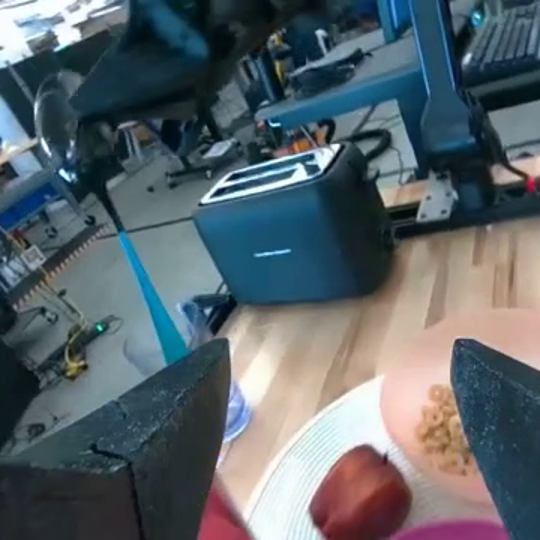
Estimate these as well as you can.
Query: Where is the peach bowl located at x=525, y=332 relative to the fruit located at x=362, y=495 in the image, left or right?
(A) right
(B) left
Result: A
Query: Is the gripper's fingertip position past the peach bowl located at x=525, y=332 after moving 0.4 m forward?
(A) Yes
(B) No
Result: A
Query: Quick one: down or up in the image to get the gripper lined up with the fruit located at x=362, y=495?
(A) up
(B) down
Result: B
